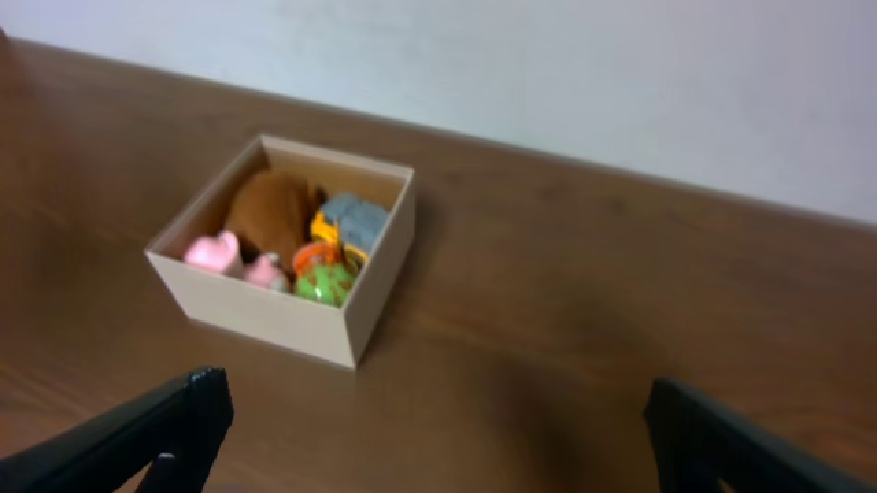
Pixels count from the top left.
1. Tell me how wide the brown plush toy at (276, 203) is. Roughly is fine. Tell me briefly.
Looks like 76 mm.
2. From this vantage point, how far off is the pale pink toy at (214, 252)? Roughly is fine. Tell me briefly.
Somewhere near 411 mm.
